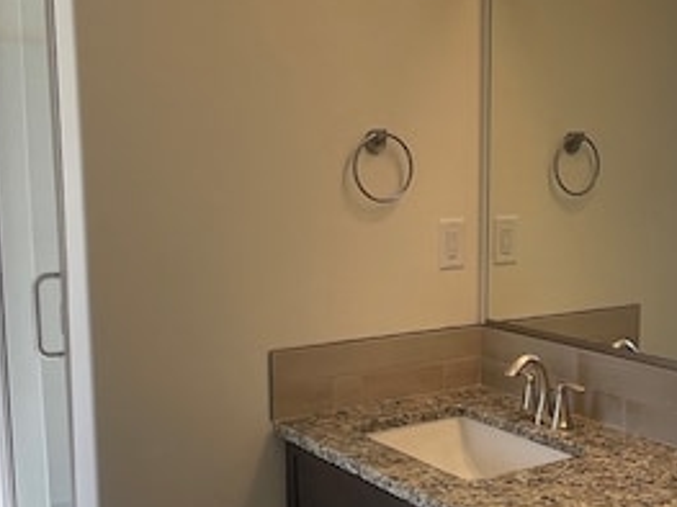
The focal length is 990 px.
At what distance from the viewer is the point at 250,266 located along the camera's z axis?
2107 millimetres

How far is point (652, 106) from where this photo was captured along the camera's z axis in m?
2.10

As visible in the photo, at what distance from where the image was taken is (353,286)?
7.34ft

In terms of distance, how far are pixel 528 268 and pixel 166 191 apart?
0.87 m

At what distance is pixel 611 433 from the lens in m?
2.03

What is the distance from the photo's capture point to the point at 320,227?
7.16 feet

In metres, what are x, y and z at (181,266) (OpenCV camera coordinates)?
(-0.31, 0.03, 2.03)

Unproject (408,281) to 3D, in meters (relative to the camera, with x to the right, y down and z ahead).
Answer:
(0.17, 0.07, 2.31)

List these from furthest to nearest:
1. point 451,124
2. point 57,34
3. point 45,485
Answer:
point 45,485 > point 451,124 > point 57,34

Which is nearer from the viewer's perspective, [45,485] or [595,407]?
[595,407]

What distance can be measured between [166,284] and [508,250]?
83cm

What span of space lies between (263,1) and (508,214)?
760mm

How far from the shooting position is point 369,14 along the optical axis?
2193 millimetres

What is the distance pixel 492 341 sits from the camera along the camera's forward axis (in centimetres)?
240

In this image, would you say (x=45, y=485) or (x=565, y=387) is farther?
(x=45, y=485)

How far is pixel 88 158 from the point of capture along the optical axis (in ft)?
6.34

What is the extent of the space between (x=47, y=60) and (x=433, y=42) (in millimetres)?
967

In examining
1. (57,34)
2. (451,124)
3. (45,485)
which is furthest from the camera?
(45,485)

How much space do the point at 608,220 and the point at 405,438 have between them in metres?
0.67

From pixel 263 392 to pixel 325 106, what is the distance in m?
0.63

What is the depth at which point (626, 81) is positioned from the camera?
215 cm

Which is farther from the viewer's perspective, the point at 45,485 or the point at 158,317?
the point at 45,485

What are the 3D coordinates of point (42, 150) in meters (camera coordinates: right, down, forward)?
(-0.76, -0.27, 2.70)
